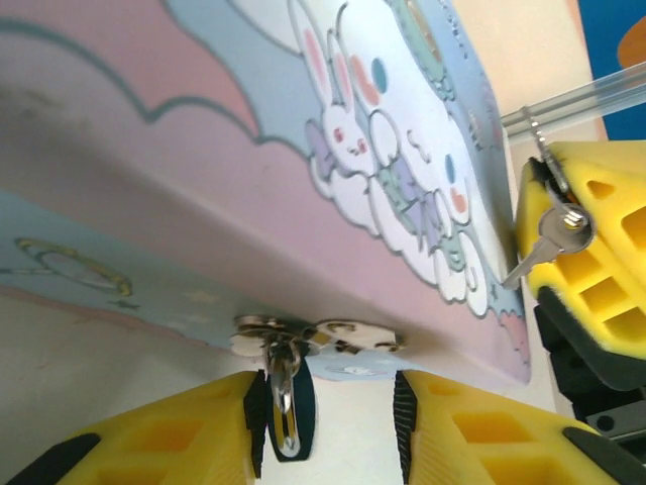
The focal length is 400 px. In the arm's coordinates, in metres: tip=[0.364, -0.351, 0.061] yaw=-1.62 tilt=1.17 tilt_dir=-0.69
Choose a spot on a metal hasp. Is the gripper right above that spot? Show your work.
Metal hasp: pixel (314, 336)
Spot straight below the gripper: (216, 392)
Offset right in the picture ≈ -0.017 m (as if seen from straight overhead; perspective puts the point's pixel right of the landing spot)
Offset up in the picture ≈ 0.009 m
Picture right, in the arm's axes = (cos(yaw), sin(yaw)) = (cos(-1.62), sin(-1.62)) = (-0.049, -0.999)
Picture up, in the arm's axes = (-sin(yaw), cos(yaw)) = (0.999, -0.049)
Move = offset right × picture right + offset up × picture up = -0.017 × (-0.049, -0.999) + 0.009 × (0.999, -0.049) = (0.010, 0.017) m
Target = tip + move = (0.364, -0.351) + (0.010, 0.017) = (0.374, -0.334) m
Length of the move = √(0.010² + 0.017²) = 0.01972 m
Lined up (within 0.02 m)? 0.01972 < 0.02, so yes
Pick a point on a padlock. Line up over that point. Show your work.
Padlock: pixel (288, 409)
Spot straight below the gripper: (216, 392)
Offset right in the picture ≈ -0.016 m (as if seen from straight overhead; perspective puts the point's pixel right of the landing spot)
Offset up in the picture ≈ -0.004 m
Picture right, in the arm's axes = (cos(yaw), sin(yaw)) = (cos(-1.62), sin(-1.62)) = (-0.049, -0.999)
Picture up, in the arm's axes = (-sin(yaw), cos(yaw)) = (0.999, -0.049)
Move = offset right × picture right + offset up × picture up = -0.016 × (-0.049, -0.999) + (-0.004) × (0.999, -0.049) = (-0.003, 0.016) m
Target = tip + move = (0.364, -0.351) + (-0.003, 0.016) = (0.361, -0.335) m
Length of the move = √((-0.003)² + 0.016²) = 0.016 m
Lined up before the move (within 0.02 m)? 0.016 < 0.02, so yes
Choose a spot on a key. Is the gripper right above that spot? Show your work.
Key: pixel (545, 244)
Spot straight below the gripper: (216, 392)
Offset right in the picture ≈ 0.043 m
Offset up in the picture ≈ 0.039 m
Picture right, in the arm's axes = (cos(yaw), sin(yaw)) = (cos(-1.62), sin(-1.62)) = (-0.049, -0.999)
Picture up, in the arm's axes = (-sin(yaw), cos(yaw)) = (0.999, -0.049)
Move = offset right × picture right + offset up × picture up = 0.043 × (-0.049, -0.999) + 0.039 × (0.999, -0.049) = (0.037, -0.045) m
Target = tip + move = (0.364, -0.351) + (0.037, -0.045) = (0.401, -0.396) m
Length of the move = √(0.037² + (-0.045)²) = 0.058 m
Lined up (within 0.02 m)? 0.058 ≥ 0.02, so no
